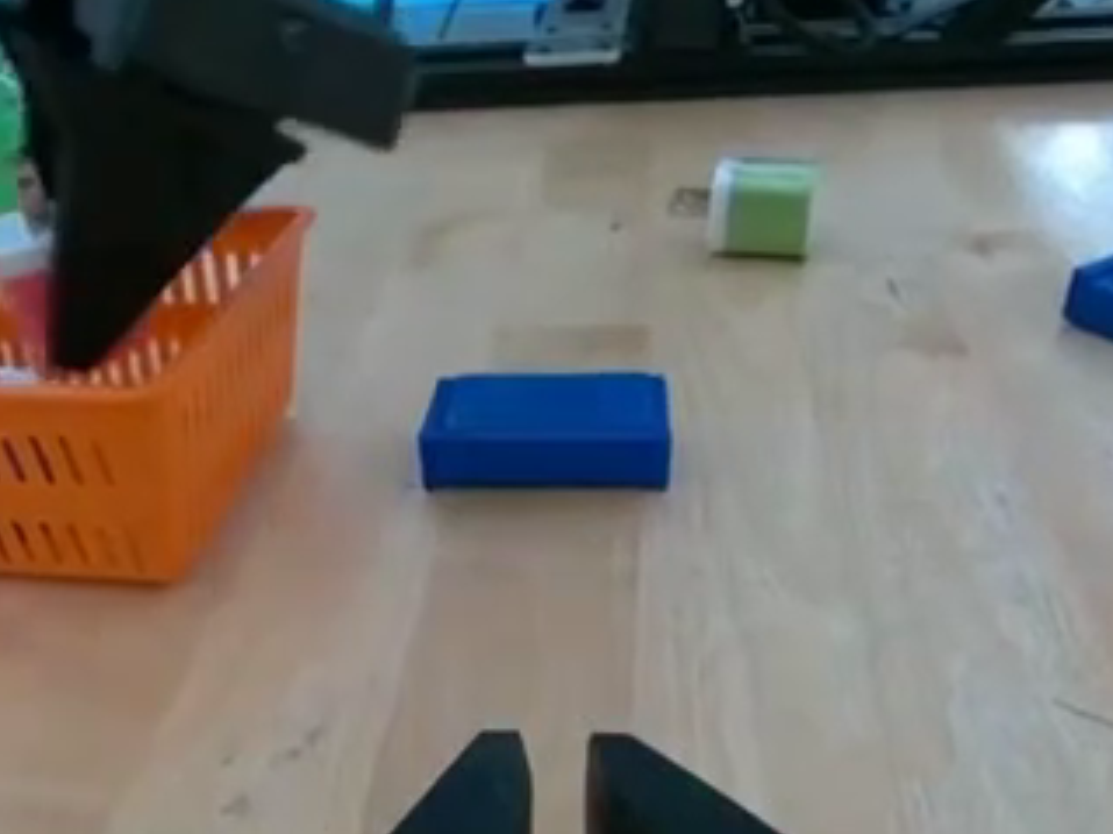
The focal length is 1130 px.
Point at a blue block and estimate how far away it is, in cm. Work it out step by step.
Location: (546, 430)
Edges: (420, 432), (671, 432)
Size in the image = 671 - 420 = 251 px
Real size ≈ 6.1 cm
Distance from the camera = focal length × real size / size in the image = 1130 × 6.1 / 251 = 27.5 cm
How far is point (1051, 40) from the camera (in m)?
0.539
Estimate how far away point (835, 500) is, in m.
0.270
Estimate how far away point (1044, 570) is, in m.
0.240
